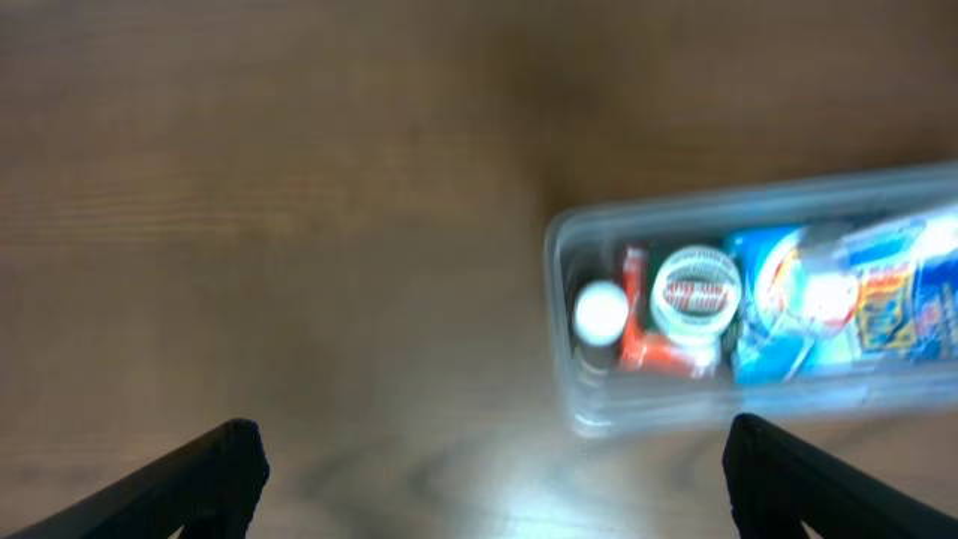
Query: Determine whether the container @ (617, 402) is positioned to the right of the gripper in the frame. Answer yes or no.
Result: Yes
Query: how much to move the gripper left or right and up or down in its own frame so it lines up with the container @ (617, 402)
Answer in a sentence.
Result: The alignment correction needed for the container @ (617, 402) in gripper coordinates is 106 millimetres to the right and 189 millimetres down.
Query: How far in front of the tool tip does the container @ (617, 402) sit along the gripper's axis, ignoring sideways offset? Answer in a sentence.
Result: The gripper's remaining advance to be level with the container @ (617, 402) is 228 millimetres.
